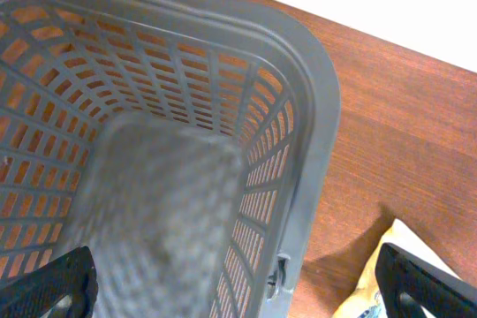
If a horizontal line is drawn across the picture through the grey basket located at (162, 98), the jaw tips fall below it.
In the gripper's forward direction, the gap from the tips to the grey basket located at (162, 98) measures 28 cm.
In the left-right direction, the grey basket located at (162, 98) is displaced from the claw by 9 cm to the left.
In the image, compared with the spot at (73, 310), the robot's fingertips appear higher.
